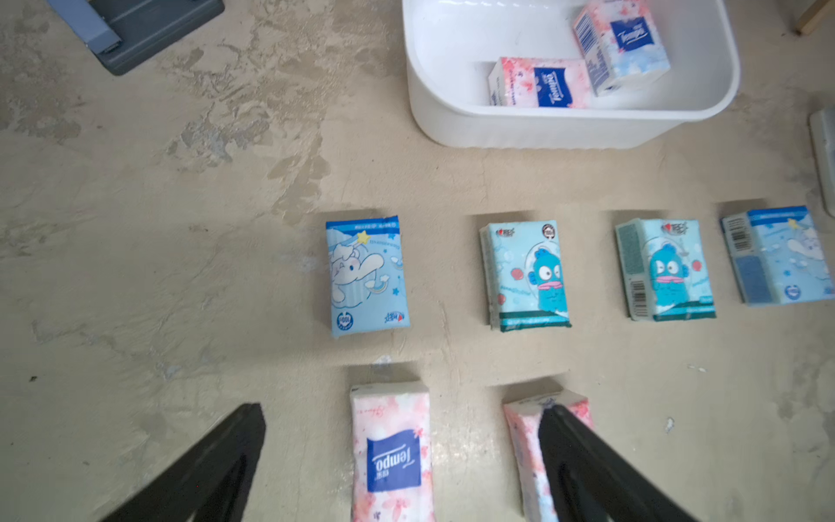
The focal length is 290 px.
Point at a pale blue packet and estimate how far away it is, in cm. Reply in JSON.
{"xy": [369, 307], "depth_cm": 18.8}
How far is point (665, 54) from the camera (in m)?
0.246
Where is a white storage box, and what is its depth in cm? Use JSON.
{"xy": [459, 33], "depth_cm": 26.4}
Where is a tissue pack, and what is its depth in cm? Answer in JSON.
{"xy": [659, 245], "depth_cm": 21.7}
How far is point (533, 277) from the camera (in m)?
0.203
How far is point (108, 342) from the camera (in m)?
0.195
